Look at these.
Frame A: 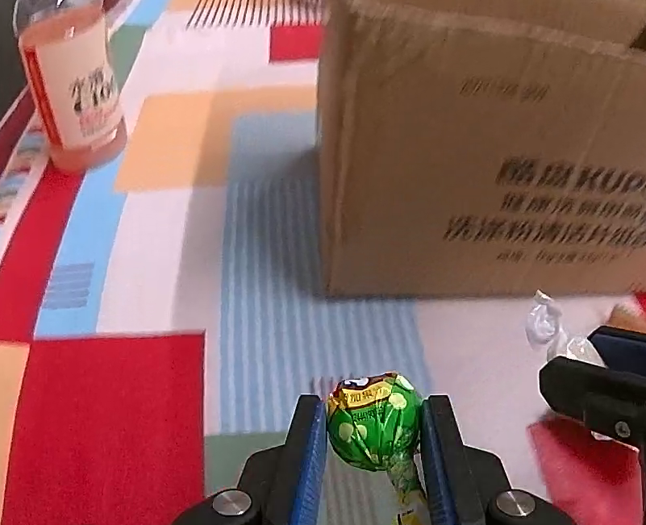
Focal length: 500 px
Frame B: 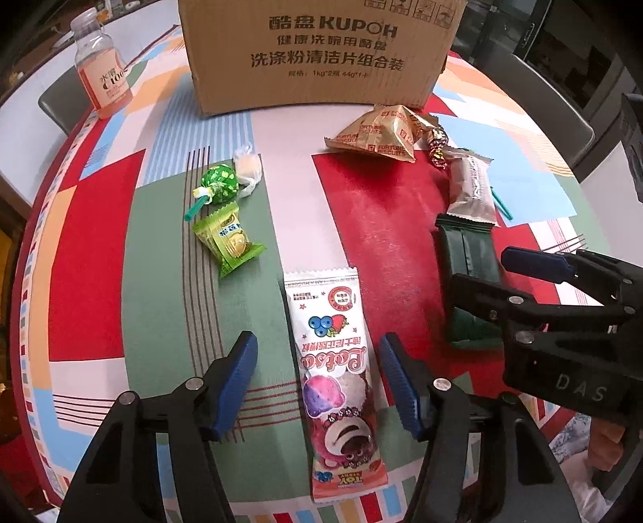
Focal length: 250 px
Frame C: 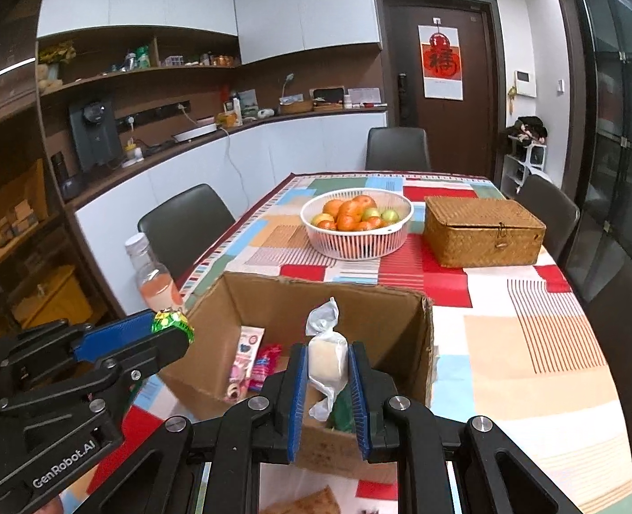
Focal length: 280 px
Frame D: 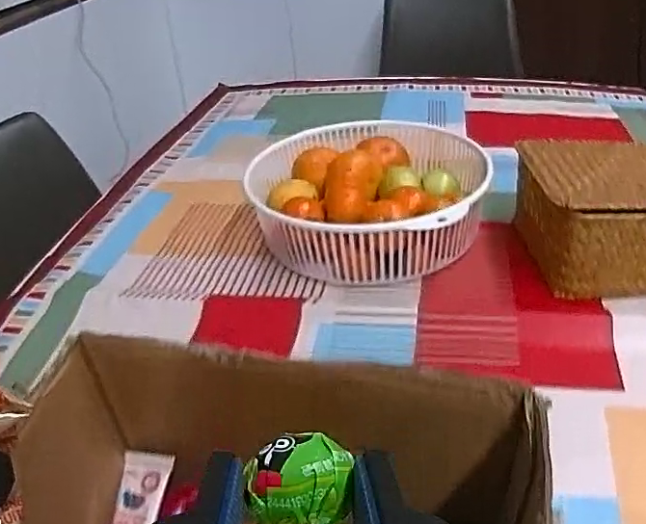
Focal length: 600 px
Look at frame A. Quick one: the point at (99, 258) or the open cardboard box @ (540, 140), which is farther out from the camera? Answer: The point at (99, 258).
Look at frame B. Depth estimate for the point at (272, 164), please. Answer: 16.7 cm.
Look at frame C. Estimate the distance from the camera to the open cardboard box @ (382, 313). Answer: 26.5 cm.
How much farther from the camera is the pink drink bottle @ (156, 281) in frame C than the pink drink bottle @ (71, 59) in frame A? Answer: 11.7 cm.
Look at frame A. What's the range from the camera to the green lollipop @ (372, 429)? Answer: 11.2 cm.
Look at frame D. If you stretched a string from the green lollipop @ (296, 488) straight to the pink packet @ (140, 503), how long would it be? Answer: 23.8 cm.
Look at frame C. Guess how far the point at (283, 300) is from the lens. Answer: 30.2 cm.
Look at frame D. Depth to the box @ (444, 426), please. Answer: 25.8 cm.
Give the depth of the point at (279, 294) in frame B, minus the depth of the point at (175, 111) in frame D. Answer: -190.2 cm.
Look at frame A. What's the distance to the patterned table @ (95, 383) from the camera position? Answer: 22.0 cm.
